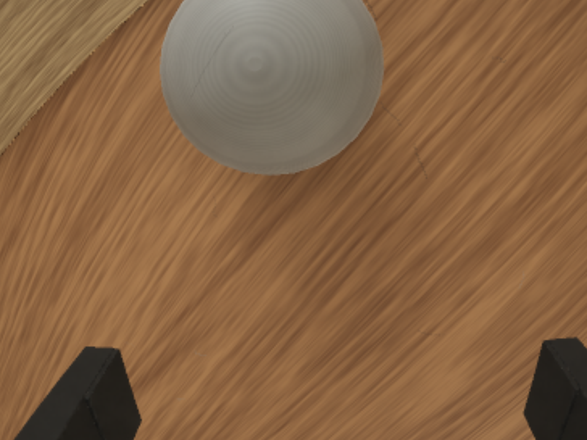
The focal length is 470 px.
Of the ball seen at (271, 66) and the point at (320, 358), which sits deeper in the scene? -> the point at (320, 358)
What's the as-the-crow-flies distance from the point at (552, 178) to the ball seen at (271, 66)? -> about 0.131 meters
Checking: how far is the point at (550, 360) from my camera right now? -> about 0.074 meters
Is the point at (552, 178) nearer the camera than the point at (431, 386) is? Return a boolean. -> true
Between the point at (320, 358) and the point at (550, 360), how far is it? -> about 0.141 meters
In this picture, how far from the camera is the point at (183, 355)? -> about 0.210 meters
